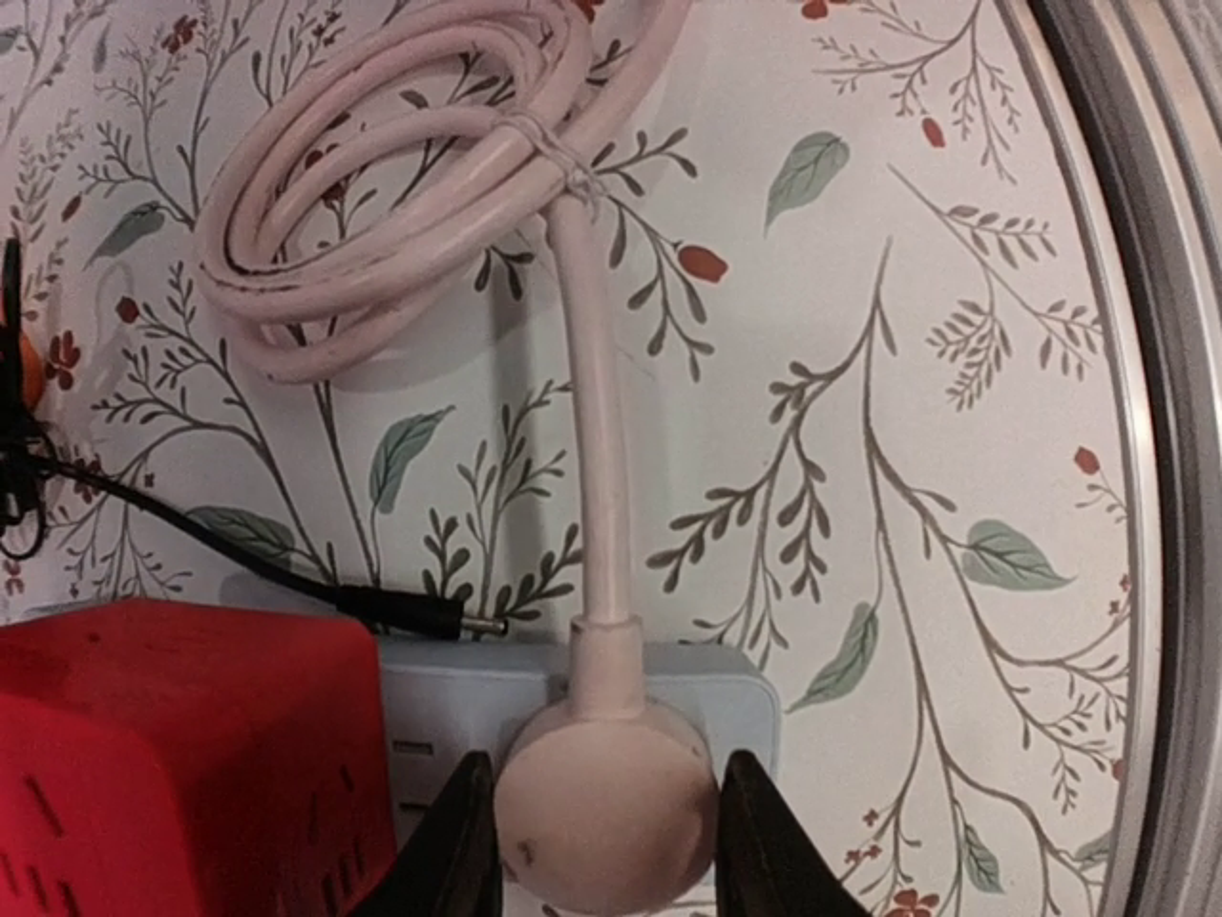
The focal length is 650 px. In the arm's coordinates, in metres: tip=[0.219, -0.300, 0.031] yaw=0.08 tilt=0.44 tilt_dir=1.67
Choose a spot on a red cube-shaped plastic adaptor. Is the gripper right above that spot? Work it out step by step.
Red cube-shaped plastic adaptor: pixel (193, 753)
Spot straight below the gripper: (608, 787)
Error right in the image ≈ -0.041 m
Error up in the image ≈ 0.022 m
Image right, in the arm's axes = (cos(yaw), sin(yaw)) = (cos(0.08), sin(0.08)) = (0.997, 0.080)
Image up, in the arm's axes = (-sin(yaw), cos(yaw)) = (-0.080, 0.997)
Move = error right × image right + error up × image up = -0.041 × (0.997, 0.080) + 0.022 × (-0.080, 0.997) = (-0.043, 0.019) m
Goal = tip + move = (0.219, -0.300) + (-0.043, 0.019) = (0.176, -0.281) m
Distance to move = √((-0.043)² + 0.019²) = 0.047 m
Lined up (within 0.02 m)? 0.047 ≥ 0.02, so no
